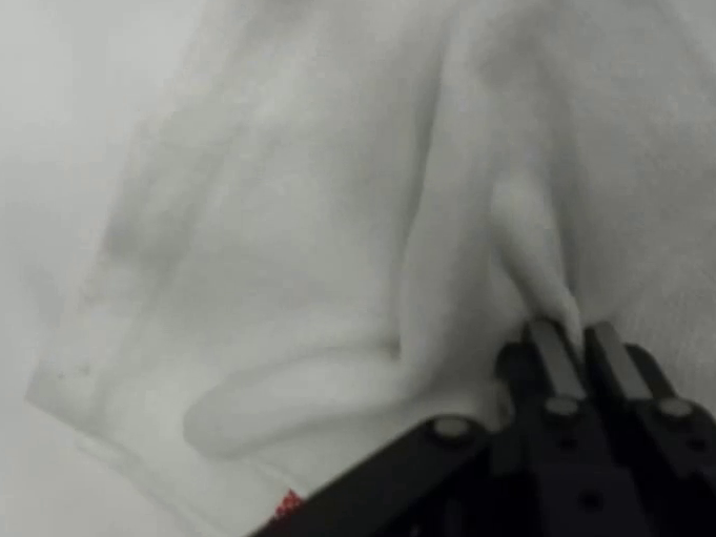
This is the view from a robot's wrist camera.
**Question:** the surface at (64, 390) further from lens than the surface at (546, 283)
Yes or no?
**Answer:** Yes.

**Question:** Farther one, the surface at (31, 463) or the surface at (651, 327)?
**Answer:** surface at (31, 463)

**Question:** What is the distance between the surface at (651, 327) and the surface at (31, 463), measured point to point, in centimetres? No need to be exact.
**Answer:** 16

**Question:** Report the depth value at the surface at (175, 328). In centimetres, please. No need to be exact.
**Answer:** 19

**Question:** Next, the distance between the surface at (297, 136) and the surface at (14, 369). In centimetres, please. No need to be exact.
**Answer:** 10

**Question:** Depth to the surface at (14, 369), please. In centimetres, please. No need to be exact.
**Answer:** 21

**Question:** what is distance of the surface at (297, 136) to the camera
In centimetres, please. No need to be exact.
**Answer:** 17

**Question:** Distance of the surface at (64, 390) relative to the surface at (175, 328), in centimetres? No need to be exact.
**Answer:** 4

